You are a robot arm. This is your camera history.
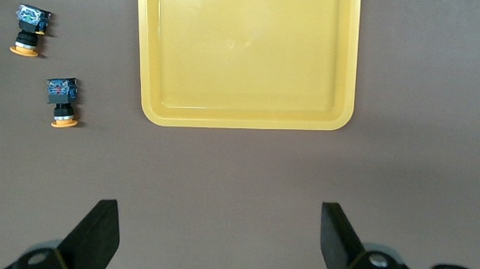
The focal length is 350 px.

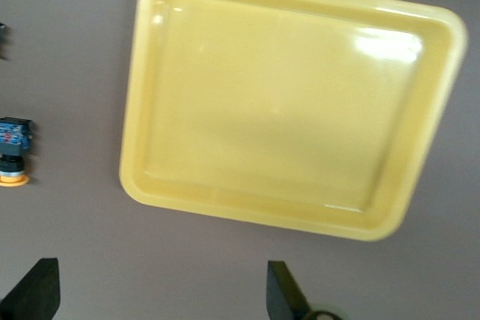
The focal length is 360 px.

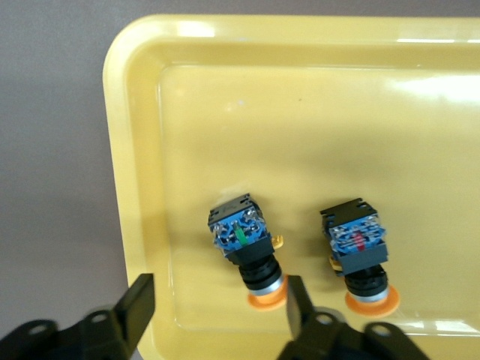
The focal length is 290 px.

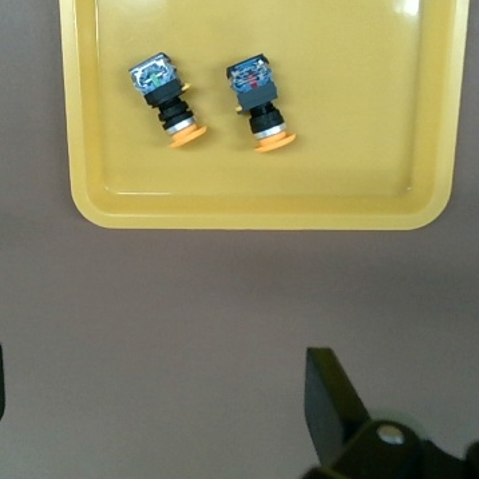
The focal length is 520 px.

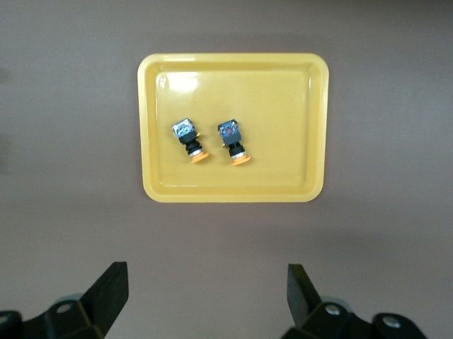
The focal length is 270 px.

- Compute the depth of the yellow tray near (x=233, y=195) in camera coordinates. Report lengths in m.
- Roughly 0.512m
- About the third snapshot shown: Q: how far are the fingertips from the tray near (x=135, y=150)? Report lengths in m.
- Roughly 0.099m
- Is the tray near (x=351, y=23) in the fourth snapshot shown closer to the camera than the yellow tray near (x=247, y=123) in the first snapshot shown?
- Yes
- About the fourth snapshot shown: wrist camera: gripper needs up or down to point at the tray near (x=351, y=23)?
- Up
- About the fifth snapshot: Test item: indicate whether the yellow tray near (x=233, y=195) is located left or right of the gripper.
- Right
